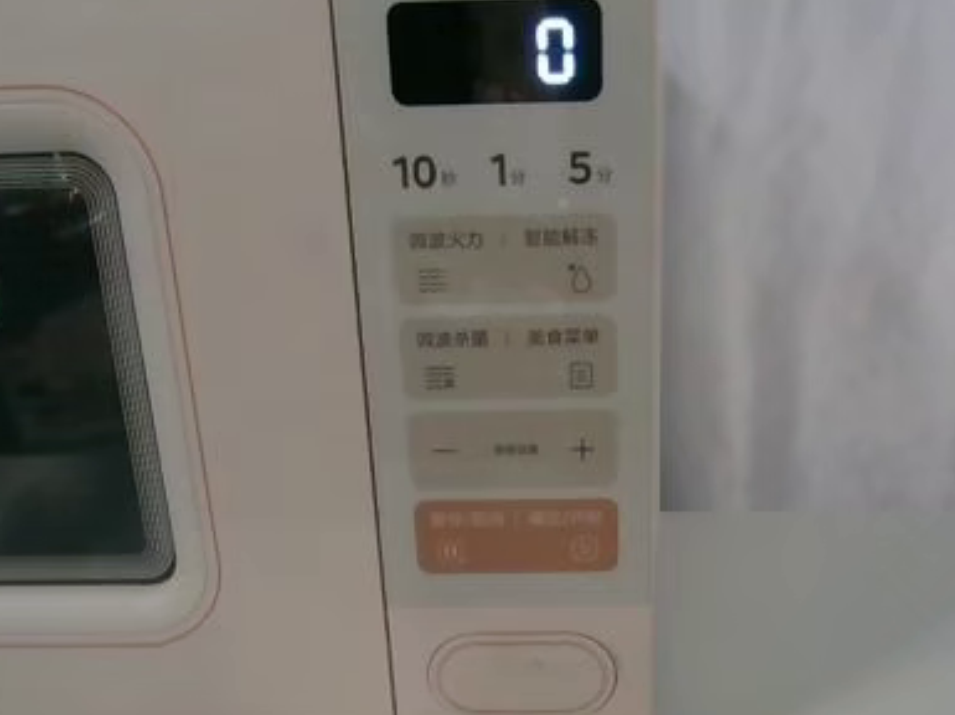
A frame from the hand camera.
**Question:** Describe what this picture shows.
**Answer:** A close-up of a pale pink microwave with part of its door window on the left and, on the right, a control panel with a lit display, touch controls and a rounded button below.

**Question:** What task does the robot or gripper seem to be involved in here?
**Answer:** It seems to be approaching a microwave to operate its controls or open its door.

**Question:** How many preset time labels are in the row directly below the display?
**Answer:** Three

**Question:** Length of the button at column 527, row 676, in inches? Leave out the unit.
**Answer:** 2.2

